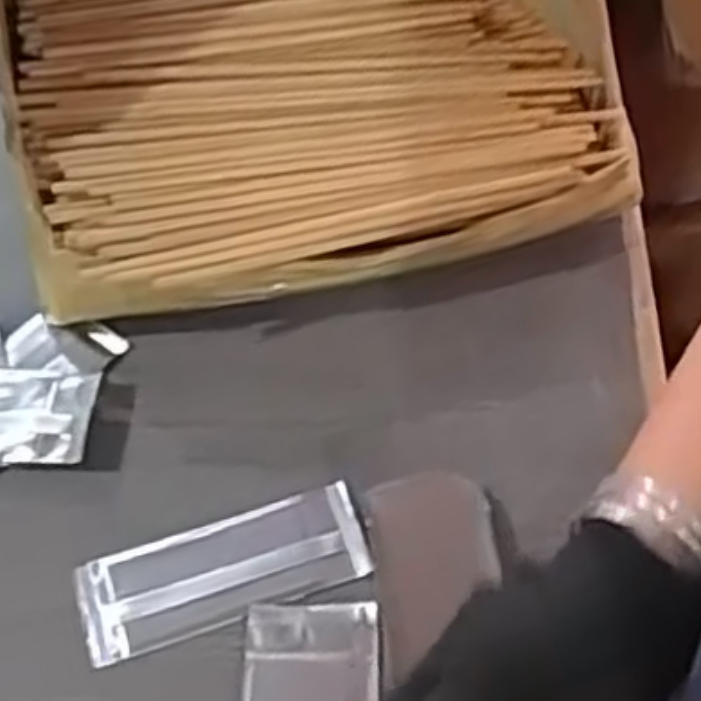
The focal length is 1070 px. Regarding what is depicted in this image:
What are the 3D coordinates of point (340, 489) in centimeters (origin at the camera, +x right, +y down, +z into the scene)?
(-0.4, 6.5, 49.7)

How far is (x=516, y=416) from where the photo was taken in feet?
1.694

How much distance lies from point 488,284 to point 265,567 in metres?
0.192

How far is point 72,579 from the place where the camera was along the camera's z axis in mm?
477

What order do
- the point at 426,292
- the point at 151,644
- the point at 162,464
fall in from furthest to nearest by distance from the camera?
the point at 426,292
the point at 162,464
the point at 151,644

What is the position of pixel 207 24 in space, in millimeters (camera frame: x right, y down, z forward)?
(-77, -176, 590)

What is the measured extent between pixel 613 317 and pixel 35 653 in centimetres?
31.3

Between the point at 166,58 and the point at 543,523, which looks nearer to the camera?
the point at 543,523

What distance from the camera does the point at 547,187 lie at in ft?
1.736

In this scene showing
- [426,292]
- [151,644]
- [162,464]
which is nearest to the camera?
[151,644]

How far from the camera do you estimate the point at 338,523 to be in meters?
0.487

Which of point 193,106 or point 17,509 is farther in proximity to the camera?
point 193,106

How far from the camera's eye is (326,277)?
52.4cm

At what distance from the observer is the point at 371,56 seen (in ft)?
1.898

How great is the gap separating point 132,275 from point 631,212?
0.262 meters

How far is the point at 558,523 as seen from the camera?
48.3cm

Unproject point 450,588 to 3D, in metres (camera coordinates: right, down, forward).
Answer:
(0.044, 0.105, 0.469)

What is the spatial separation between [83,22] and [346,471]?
11.28 inches

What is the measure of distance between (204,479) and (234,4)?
0.270m

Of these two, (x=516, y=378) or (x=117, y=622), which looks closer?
(x=117, y=622)

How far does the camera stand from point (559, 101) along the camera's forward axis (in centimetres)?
55.9

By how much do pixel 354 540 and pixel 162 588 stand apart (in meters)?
0.087

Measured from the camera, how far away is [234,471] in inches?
19.86
